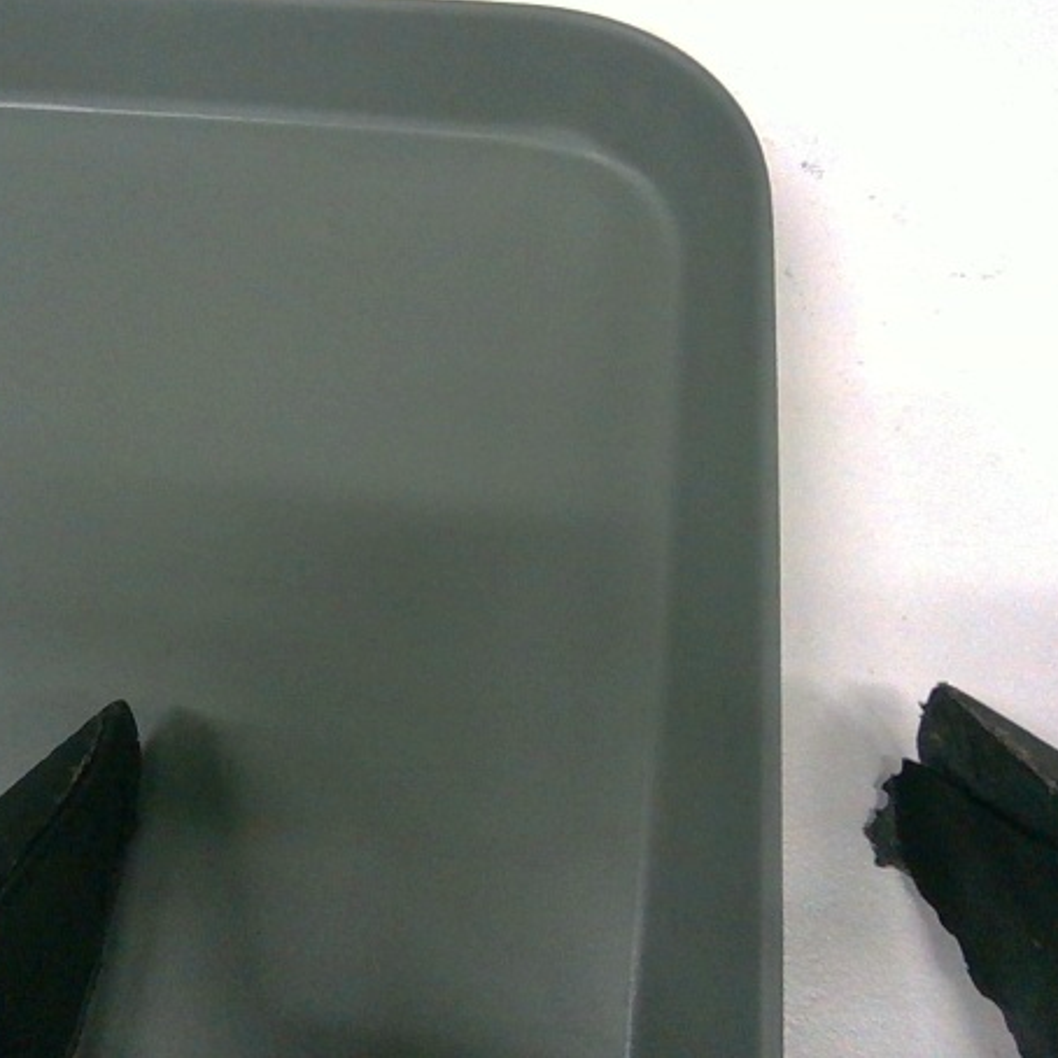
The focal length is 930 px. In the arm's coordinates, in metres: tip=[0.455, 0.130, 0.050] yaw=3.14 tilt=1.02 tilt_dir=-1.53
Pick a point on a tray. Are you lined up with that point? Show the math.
Tray: pixel (273, 364)
Spot straight below the gripper: (514, 726)
Offset right in the image ≈ -0.030 m
Offset up in the image ≈ 0.048 m
Image right, in the arm's axes = (cos(yaw), sin(yaw)) = (cos(3.14), sin(3.14)) = (-1.000, 0.002)
Image up, in the arm's axes = (-sin(yaw), cos(yaw)) = (-0.002, -1.000)
Move = offset right × image right + offset up × image up = -0.030 × (-1.000, 0.002) + 0.048 × (-0.002, -1.000) = (0.030, -0.048) m
New position = tip + move = (0.455, 0.130) + (0.030, -0.048) = (0.485, 0.082) m
Distance to move = √(0.030² + (-0.048)²) = 0.057 m
Lined up (within 0.02 m)? 0.057 ≥ 0.02, so no
